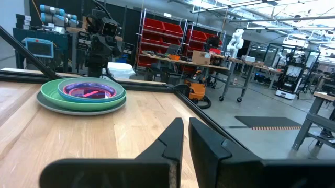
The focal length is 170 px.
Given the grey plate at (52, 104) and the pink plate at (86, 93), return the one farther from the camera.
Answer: the pink plate
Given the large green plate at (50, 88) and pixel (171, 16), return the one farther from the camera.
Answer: pixel (171, 16)
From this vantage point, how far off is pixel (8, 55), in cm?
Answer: 338.0 cm
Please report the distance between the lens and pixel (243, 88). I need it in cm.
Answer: 402.7 cm
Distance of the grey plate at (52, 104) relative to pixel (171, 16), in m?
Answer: 4.696 m
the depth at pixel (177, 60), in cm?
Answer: 315.2 cm
